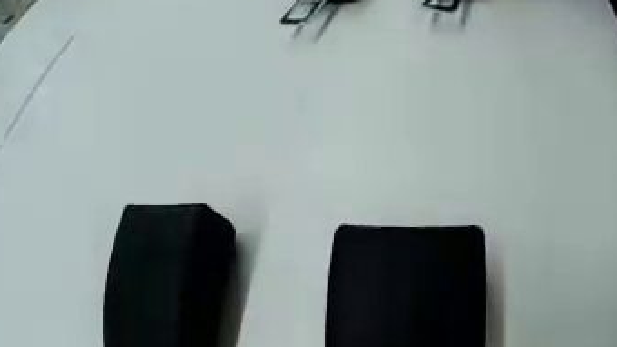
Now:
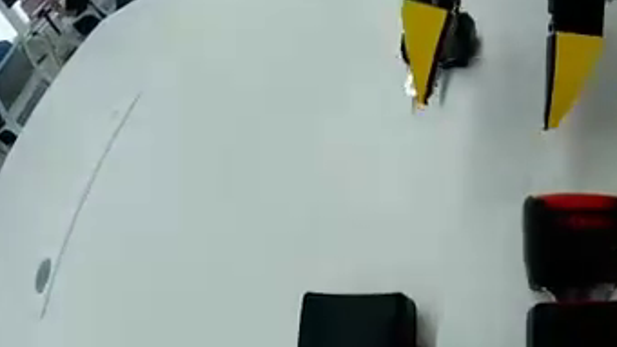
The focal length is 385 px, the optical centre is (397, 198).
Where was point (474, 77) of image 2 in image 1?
[365, 7]
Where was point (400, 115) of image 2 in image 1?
[280, 41]
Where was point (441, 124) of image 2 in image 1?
[318, 48]
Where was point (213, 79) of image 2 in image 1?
[131, 18]
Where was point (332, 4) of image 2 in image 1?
out of view
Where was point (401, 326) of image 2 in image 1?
[209, 233]
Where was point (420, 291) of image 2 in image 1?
[254, 210]
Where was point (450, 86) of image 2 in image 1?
[338, 15]
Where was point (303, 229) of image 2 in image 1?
[164, 148]
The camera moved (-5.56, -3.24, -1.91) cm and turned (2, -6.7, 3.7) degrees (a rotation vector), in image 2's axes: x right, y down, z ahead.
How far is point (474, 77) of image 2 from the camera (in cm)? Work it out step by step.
Match in image 1: (365, 7)
Lens distortion: too large to triangulate
Depth ≈ 25.6 cm
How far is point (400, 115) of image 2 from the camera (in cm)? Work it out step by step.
Match in image 1: (280, 41)
Lens distortion: too large to triangulate
Depth ≈ 25.2 cm
